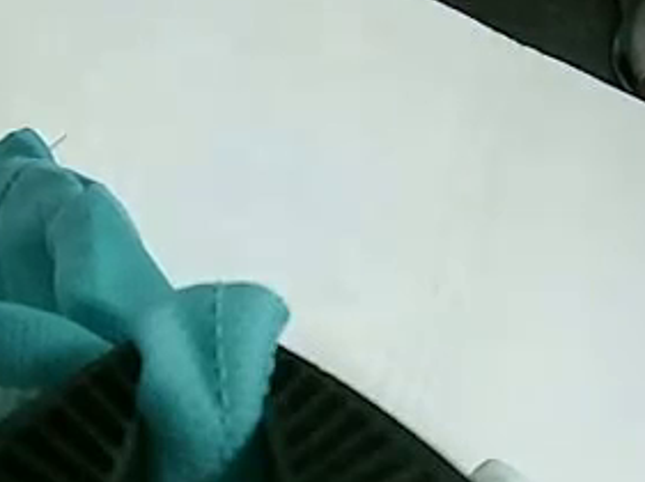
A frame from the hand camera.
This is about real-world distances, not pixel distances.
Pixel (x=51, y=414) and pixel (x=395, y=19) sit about 350 millimeters from each other.
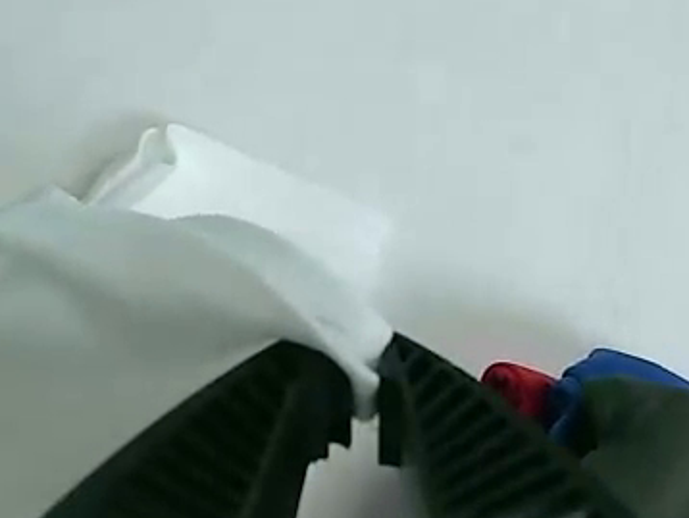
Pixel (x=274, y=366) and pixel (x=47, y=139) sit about 166 millimeters from each other.
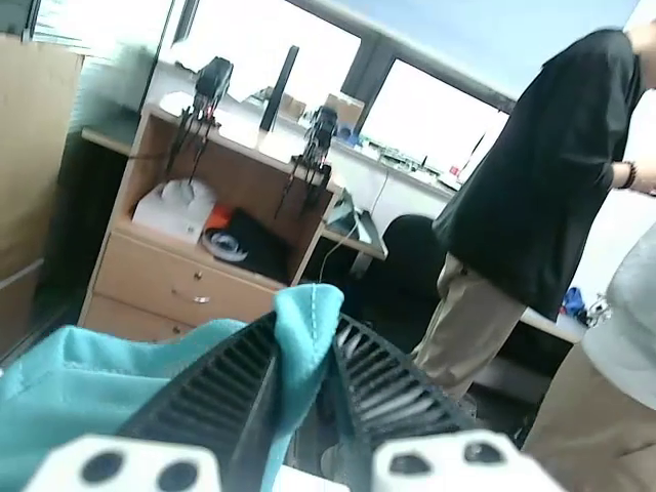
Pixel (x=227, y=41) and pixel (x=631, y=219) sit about 2326 millimeters from each other.
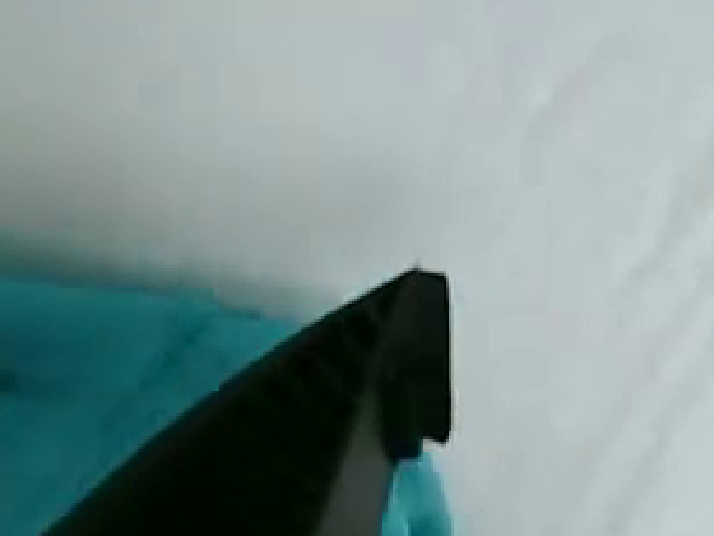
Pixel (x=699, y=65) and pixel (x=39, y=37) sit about 102 millimeters from each other.
